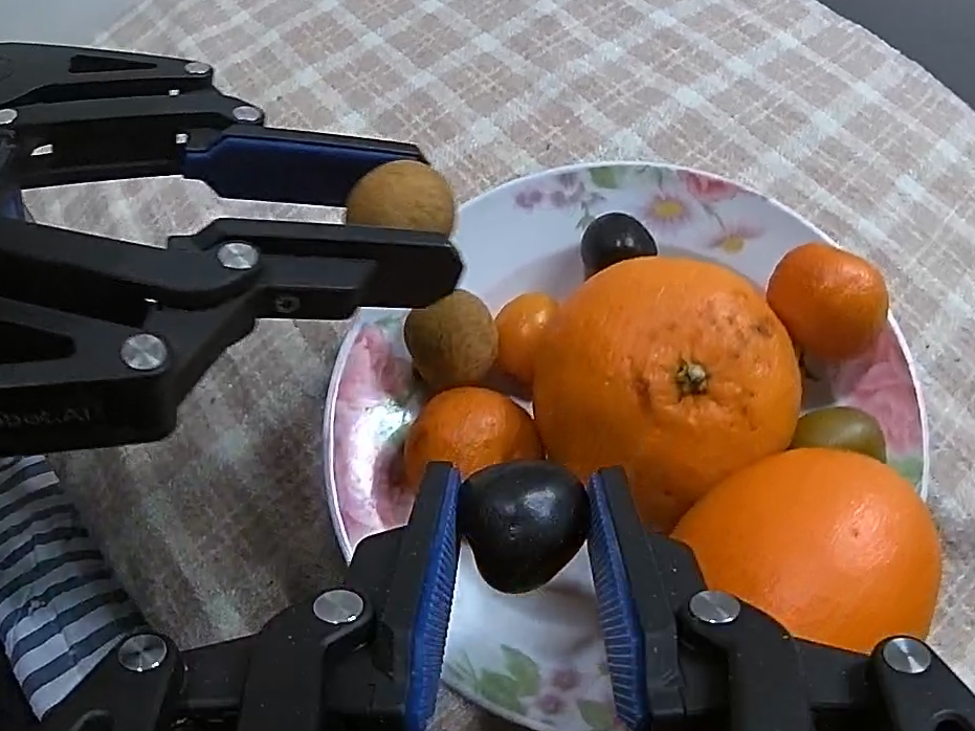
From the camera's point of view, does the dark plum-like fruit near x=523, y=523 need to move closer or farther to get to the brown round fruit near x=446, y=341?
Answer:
farther
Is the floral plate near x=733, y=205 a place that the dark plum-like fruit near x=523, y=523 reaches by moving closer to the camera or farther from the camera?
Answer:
farther
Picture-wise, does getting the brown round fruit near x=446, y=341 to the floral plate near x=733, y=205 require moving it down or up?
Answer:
up
